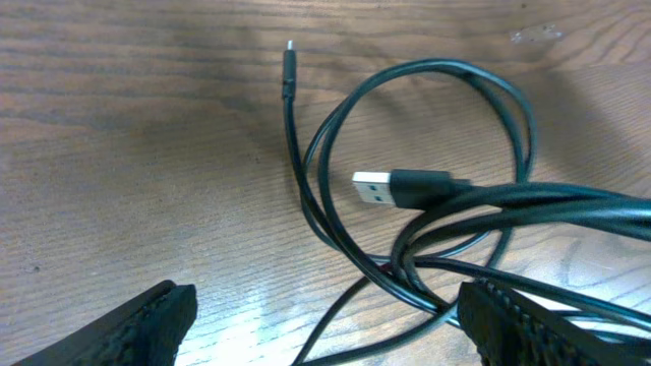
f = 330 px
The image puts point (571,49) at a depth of 38 cm.
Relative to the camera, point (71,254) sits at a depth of 19 cm.
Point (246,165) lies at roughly 23 cm from the camera.
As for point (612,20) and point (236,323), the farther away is point (612,20).
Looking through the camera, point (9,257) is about 18 cm away.
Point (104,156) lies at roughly 20 cm from the camera.
